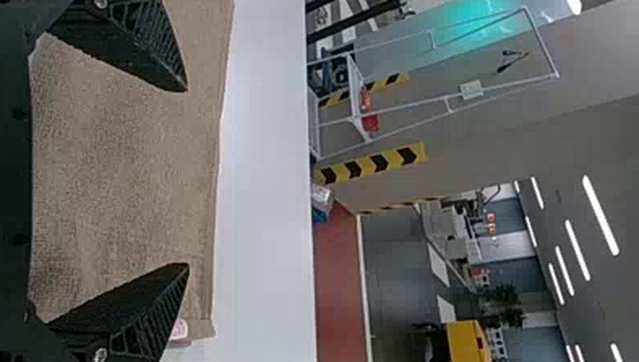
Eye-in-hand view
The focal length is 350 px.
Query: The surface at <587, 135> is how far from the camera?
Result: Approx. 6.9 feet
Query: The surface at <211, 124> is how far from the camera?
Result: Approx. 1.2 feet
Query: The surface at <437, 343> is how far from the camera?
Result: Approx. 14.2 feet
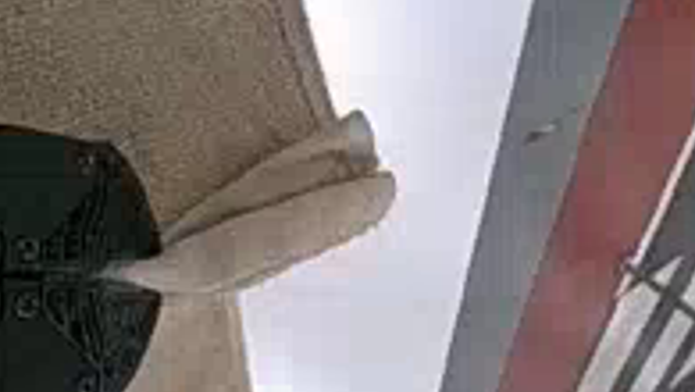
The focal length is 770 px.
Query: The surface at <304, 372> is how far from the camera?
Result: Approx. 1.8 feet
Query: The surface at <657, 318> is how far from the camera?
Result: Approx. 15.1 feet
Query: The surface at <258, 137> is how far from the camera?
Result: Approx. 1.3 feet
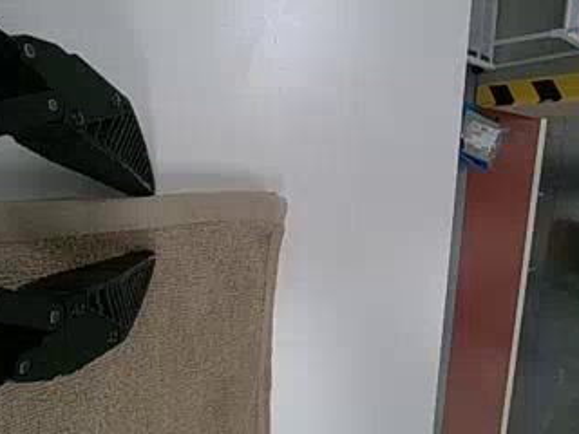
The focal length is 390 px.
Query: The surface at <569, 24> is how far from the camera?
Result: Approx. 4.3 feet
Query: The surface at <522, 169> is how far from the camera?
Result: Approx. 8.0 feet
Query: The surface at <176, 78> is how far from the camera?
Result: Approx. 0.7 feet
